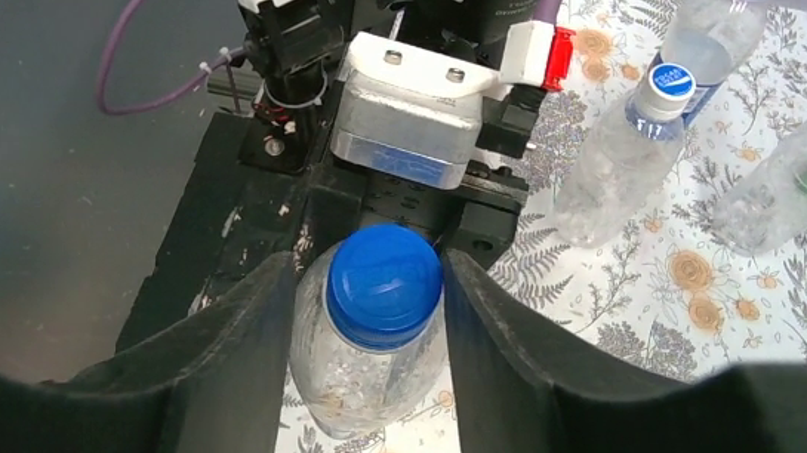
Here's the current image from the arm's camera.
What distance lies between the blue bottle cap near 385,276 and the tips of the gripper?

5 millimetres.

